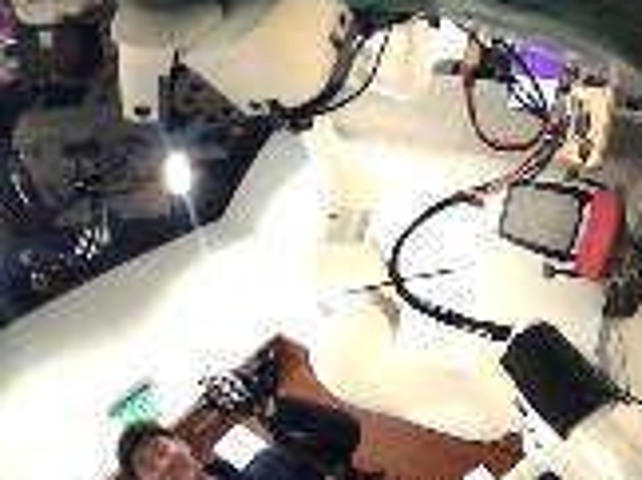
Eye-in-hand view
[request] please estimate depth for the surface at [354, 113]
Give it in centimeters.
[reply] 264.5
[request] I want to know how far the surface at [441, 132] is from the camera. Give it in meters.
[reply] 2.158
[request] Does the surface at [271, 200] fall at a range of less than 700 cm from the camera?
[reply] Yes.
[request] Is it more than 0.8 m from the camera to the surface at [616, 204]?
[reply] Yes.
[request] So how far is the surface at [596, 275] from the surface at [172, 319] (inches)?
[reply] 111.9
